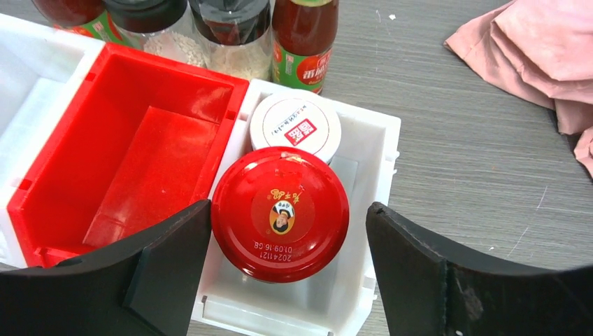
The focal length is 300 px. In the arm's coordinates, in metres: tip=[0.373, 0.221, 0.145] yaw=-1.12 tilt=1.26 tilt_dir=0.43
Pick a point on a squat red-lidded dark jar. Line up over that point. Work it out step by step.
Squat red-lidded dark jar: pixel (280, 213)
Where the gripper would land: (286, 208)
Error right in the picture: about -0.003 m
Error up in the picture: about -0.005 m
Picture right, in the arm's axes = (cos(yaw), sin(yaw)) = (cos(-1.12), sin(-1.12)) = (0.436, -0.900)
Picture up, in the arm's axes = (-sin(yaw), cos(yaw)) = (0.900, 0.436)
Move = error right * picture right + error up * picture up = -0.003 * (0.436, -0.900) + (-0.005) * (0.900, 0.436) = (-0.006, 0.001) m
New position = tip + move = (0.373, 0.221) + (-0.006, 0.001) = (0.367, 0.222) m
Length of the move = sqrt((-0.006)^2 + 0.001^2) = 0.006 m
Lined up to begin with (within 0.02 m)? 0.006 < 0.02, so yes
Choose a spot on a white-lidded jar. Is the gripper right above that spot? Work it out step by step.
White-lidded jar: pixel (295, 119)
Where the gripper would land: (286, 208)
Error right in the picture: about 0.007 m
Error up in the picture: about 0.069 m
Picture right, in the arm's axes = (cos(yaw), sin(yaw)) = (cos(-1.12), sin(-1.12)) = (0.436, -0.900)
Picture up, in the arm's axes = (-sin(yaw), cos(yaw)) = (0.900, 0.436)
Move = error right * picture right + error up * picture up = 0.007 * (0.436, -0.900) + 0.069 * (0.900, 0.436) = (0.065, 0.024) m
New position = tip + move = (0.373, 0.221) + (0.065, 0.024) = (0.438, 0.245) m
Length of the move = sqrt(0.065^2 + 0.024^2) = 0.069 m
Lined up (within 0.02 m)? 0.069 >= 0.02, so no
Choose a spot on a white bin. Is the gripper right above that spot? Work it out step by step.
White bin: pixel (319, 306)
Where the gripper would land: (286, 208)
Error right in the picture: about 0.031 m
Error up in the picture: about -0.050 m
Picture right, in the arm's axes = (cos(yaw), sin(yaw)) = (cos(-1.12), sin(-1.12)) = (0.436, -0.900)
Picture up, in the arm's axes = (-sin(yaw), cos(yaw)) = (0.900, 0.436)
Move = error right * picture right + error up * picture up = 0.031 * (0.436, -0.900) + (-0.050) * (0.900, 0.436) = (-0.031, -0.050) m
New position = tip + move = (0.373, 0.221) + (-0.031, -0.050) = (0.342, 0.171) m
Length of the move = sqrt((-0.031)^2 + (-0.050)^2) = 0.059 m
Lined up (within 0.02 m)? 0.059 >= 0.02, so no
